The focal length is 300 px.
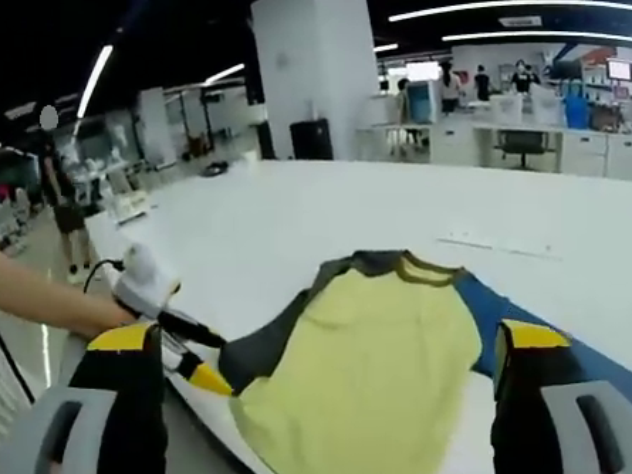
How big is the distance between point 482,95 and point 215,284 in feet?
21.953

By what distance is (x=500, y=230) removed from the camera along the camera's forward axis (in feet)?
1.988

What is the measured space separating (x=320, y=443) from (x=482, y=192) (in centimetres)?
82.8

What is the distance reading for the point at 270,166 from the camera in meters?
1.676

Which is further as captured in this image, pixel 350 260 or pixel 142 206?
pixel 142 206

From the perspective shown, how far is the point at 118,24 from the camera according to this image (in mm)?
2499

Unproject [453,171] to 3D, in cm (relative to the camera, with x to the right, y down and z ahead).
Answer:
(53.1, -24.4, 105.3)

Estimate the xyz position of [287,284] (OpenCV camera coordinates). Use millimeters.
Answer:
(-56, 95, 590)

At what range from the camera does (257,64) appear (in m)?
3.310

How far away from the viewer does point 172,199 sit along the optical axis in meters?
1.387

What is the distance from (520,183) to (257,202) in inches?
36.99

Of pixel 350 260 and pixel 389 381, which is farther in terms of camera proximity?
pixel 350 260

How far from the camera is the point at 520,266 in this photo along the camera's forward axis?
476mm

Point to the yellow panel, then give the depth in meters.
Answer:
[362,388], 0.338 meters

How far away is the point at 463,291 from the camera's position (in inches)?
17.88

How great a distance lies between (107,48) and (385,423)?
505.3cm

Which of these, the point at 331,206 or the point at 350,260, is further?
the point at 331,206

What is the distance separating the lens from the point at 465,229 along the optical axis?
2.140 ft
